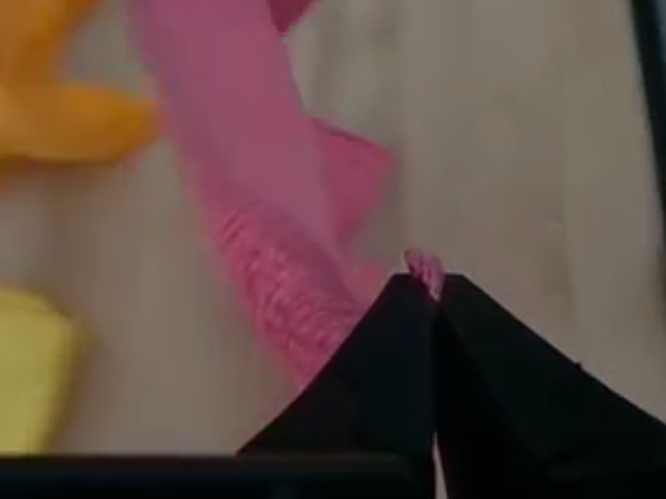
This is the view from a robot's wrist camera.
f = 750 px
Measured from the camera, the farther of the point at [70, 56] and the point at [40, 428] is the point at [70, 56].
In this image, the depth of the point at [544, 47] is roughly 0.443 m.
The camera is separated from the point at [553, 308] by 0.396 m.
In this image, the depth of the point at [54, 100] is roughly 0.382 m.
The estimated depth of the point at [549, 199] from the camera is 0.415 m.
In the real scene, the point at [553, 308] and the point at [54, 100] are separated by 0.280 m, point to point.
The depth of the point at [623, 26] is 0.453 m.
